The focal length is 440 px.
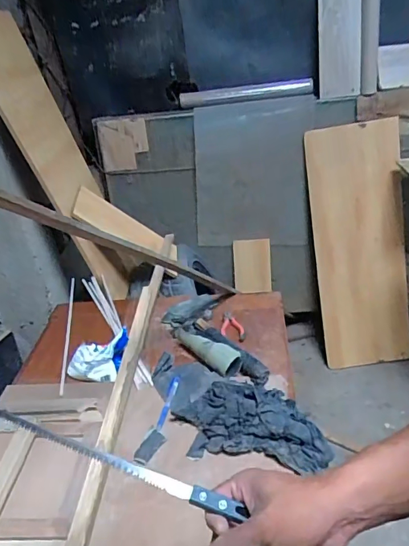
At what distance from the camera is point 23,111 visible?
114.2 centimetres

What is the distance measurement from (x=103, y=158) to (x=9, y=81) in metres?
0.62

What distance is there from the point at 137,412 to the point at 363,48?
1.59m

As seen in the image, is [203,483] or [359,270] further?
[359,270]

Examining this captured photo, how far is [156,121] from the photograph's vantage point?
1.65 metres

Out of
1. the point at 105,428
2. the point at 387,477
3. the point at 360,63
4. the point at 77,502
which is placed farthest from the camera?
the point at 360,63

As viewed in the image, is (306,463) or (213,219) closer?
(306,463)

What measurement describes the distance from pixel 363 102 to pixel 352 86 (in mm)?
72

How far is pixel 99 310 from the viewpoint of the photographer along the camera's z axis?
3.816 ft

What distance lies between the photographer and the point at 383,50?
1.68 metres

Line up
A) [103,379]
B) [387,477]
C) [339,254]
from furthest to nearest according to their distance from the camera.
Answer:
1. [339,254]
2. [103,379]
3. [387,477]

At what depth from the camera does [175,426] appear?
2.615ft

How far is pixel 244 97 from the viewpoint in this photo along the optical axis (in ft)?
5.61

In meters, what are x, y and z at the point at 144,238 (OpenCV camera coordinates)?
(-0.187, -0.107, 1.360)

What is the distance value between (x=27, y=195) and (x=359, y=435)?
144.0 cm

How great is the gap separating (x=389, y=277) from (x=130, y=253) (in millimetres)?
1246

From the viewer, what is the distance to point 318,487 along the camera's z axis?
389 mm

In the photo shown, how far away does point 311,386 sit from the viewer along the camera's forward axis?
1.81 meters

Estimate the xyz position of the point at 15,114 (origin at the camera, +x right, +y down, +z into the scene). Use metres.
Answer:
(-0.479, -0.401, 1.107)

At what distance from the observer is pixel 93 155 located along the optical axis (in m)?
1.71

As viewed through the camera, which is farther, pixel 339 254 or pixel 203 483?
pixel 339 254

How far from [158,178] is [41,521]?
4.537ft

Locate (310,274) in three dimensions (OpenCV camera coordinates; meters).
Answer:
(0.479, 0.009, 1.975)
